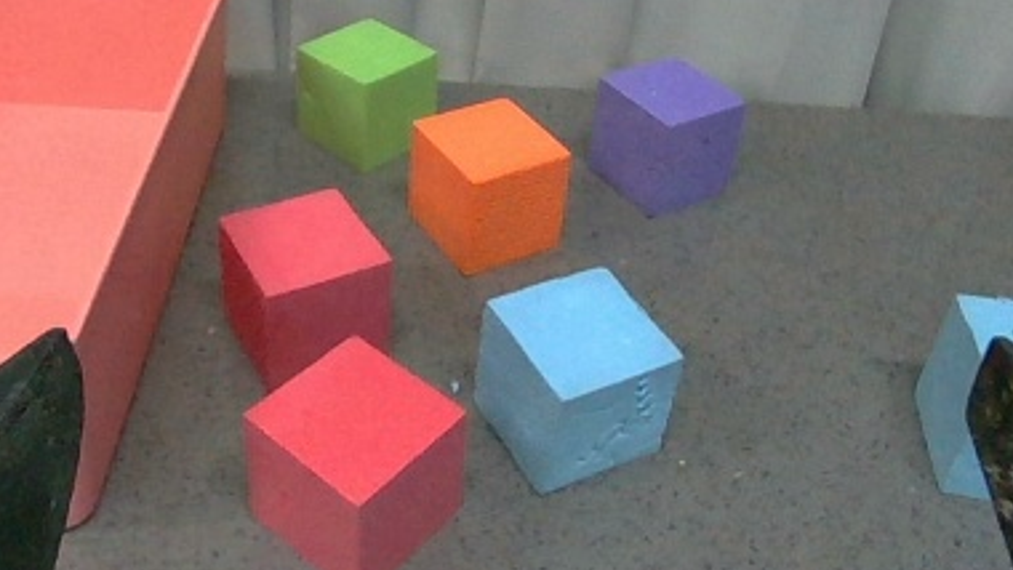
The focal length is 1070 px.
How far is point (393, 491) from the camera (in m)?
0.371
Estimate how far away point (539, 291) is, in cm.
45.2
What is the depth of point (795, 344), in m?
0.523
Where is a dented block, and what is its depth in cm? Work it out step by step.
Position in the image: (358, 448)
Edges: (283, 388), (430, 535)
Size in the image = sqrt((430 - 283)^2 + (535 - 388)^2) = 208 px
Real size ≈ 8.0 cm
Distance = focal length * real size / size in the image = 1070 * 8.0 / 208 = 41.2 cm
